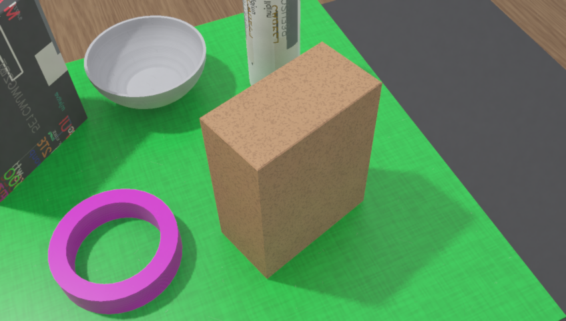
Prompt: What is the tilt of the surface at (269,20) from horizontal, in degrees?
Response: 90°

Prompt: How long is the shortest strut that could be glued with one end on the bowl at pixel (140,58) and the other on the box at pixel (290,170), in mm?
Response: 127 millimeters

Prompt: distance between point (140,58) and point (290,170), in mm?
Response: 306 millimeters

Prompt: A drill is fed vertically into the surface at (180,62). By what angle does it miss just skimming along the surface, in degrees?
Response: 48°

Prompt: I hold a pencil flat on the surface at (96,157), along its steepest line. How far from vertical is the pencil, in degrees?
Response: 90°

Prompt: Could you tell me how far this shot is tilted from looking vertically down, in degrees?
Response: 38°

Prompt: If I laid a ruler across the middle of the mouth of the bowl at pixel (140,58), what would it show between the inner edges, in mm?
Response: 114 millimeters

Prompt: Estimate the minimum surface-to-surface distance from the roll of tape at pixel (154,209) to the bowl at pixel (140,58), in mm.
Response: 89 millimeters

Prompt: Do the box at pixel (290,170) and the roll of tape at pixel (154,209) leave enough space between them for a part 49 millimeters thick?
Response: No

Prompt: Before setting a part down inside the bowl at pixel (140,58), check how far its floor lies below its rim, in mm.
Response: 44 millimeters

